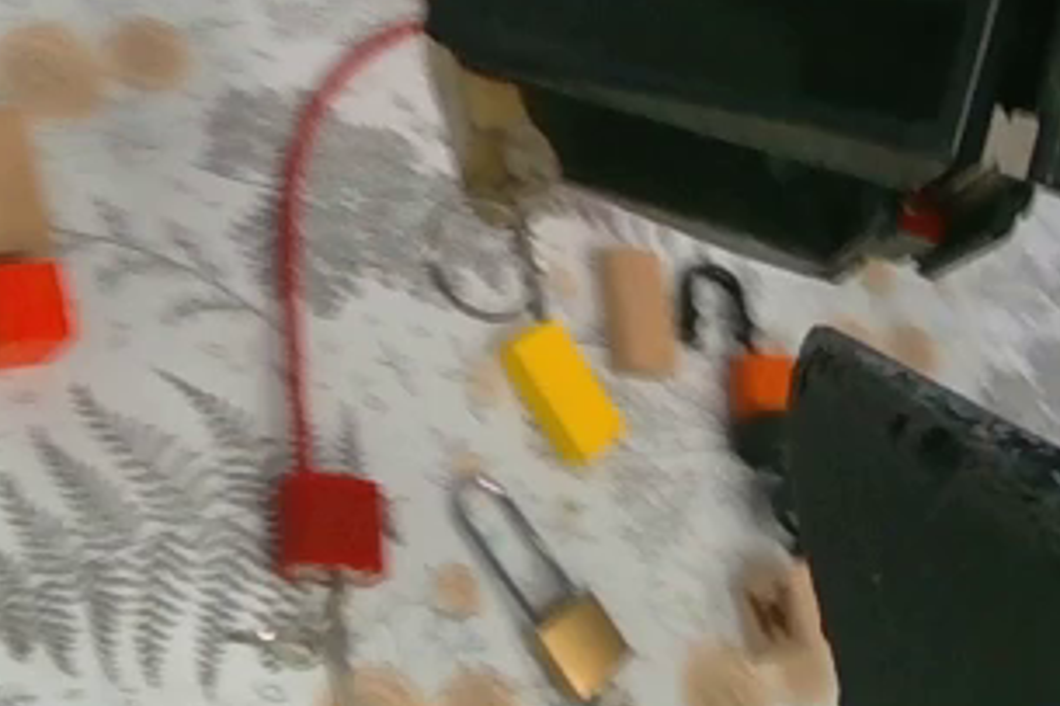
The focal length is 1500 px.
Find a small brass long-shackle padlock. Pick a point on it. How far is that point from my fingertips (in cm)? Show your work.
Where the fingertips would meet: at (325, 350), depth ≈ 14.9 cm
Small brass long-shackle padlock: at (571, 624), depth ≈ 50.3 cm
Ahead = object depth − fingertip depth = 50.3 − 14.9 = 35.4 cm
Right of the fingertips ≈ 7.8 cm
Down from the fingertips ≈ 13.7 cm
Straight-line distance = √(ahead² + right² + down²) = √(35.4² + 7.8² + 13.7²) = 38.8 cm
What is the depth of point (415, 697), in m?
0.475
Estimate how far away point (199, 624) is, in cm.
45.1
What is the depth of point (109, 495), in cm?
45.4
